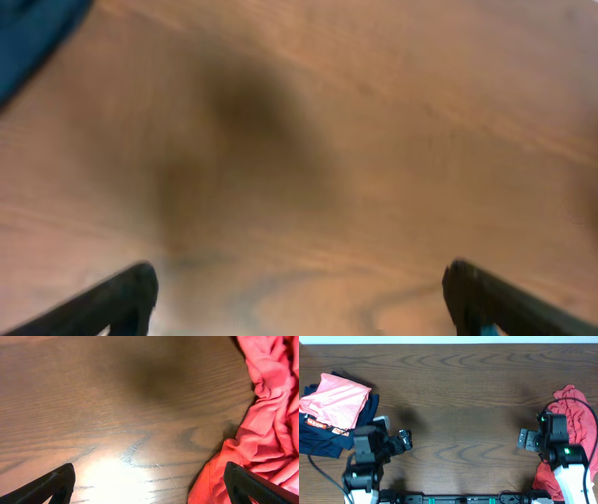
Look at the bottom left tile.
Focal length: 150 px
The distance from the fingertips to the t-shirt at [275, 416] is 25.5 centimeters.
